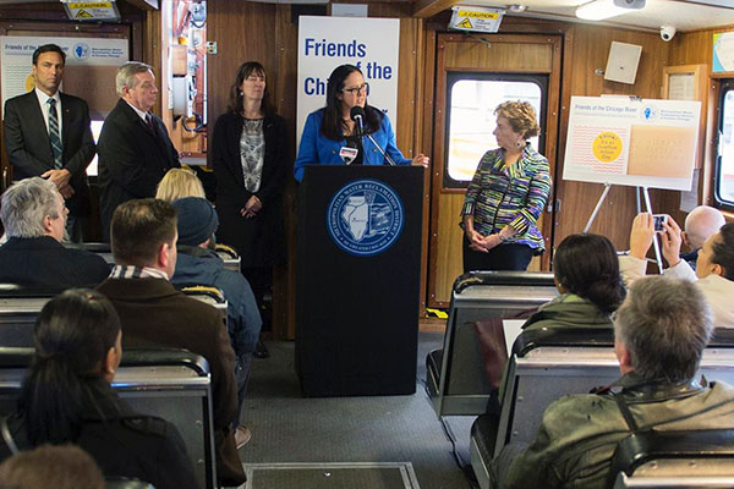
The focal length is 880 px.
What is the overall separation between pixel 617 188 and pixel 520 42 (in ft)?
4.62

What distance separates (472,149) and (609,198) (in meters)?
1.16

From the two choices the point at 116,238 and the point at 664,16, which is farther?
the point at 664,16

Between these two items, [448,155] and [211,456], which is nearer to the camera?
[211,456]

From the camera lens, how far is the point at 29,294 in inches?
123

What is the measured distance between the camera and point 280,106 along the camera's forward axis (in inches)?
239

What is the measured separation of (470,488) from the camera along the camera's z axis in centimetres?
394

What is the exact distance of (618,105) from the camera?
6.58 m

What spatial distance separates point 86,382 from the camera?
78.2 inches

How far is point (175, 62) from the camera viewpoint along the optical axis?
9.85 meters

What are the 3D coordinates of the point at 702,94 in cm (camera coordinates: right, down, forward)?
(245, -109, 644)

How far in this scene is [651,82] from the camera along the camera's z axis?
691cm

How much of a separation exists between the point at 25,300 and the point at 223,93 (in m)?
3.24

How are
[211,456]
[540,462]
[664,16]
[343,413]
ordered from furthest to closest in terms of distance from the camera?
[664,16] → [343,413] → [211,456] → [540,462]

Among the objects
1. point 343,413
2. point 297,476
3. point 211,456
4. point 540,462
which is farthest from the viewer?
point 343,413

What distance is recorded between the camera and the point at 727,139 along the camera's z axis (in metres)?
6.44

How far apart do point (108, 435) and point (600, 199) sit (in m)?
5.46

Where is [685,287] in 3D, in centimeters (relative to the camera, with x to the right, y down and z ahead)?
(78, 11, 216)

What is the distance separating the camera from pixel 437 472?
4.11m

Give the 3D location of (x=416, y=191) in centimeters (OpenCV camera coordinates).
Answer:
(27, -29, 481)

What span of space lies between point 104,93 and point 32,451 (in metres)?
5.48

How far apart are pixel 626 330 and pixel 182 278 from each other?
199 centimetres
